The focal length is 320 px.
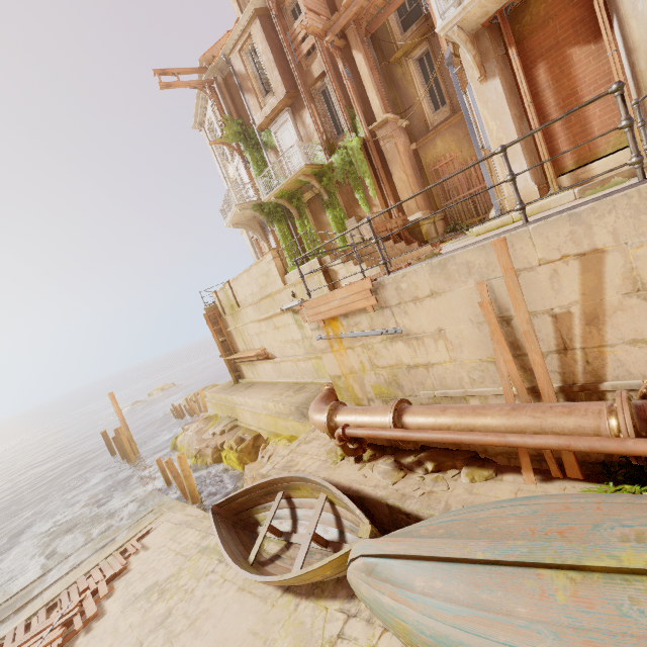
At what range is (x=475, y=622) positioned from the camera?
271cm

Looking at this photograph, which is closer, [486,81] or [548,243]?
[548,243]

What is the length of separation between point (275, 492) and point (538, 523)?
5.74 metres

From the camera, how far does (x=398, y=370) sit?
18.6ft

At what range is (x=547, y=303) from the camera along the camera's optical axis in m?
3.93

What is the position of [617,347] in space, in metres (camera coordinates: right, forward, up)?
(3.31, 3.64, -0.27)

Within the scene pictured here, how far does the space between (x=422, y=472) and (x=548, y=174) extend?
743 cm

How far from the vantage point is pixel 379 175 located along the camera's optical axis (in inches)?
572

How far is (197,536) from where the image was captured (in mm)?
9719

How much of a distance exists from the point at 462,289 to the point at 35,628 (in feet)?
45.3

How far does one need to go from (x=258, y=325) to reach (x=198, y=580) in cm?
1057

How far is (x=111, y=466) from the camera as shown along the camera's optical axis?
2733 centimetres

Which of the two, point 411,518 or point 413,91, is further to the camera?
point 413,91

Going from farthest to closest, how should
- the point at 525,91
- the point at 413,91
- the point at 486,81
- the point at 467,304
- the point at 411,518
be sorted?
the point at 413,91, the point at 486,81, the point at 525,91, the point at 411,518, the point at 467,304

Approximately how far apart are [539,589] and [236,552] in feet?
19.9

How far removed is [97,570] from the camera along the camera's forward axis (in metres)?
10.8

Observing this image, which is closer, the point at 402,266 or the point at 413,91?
the point at 402,266

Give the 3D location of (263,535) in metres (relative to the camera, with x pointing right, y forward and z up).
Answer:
(-1.23, 6.61, -4.33)

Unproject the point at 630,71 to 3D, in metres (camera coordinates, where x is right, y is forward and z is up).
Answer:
(6.15, 6.48, 5.06)

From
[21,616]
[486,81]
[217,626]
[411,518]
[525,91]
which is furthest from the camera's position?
[21,616]

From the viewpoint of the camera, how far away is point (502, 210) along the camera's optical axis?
9.32m

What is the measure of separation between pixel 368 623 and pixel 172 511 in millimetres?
11957

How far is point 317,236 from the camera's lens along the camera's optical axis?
1825cm
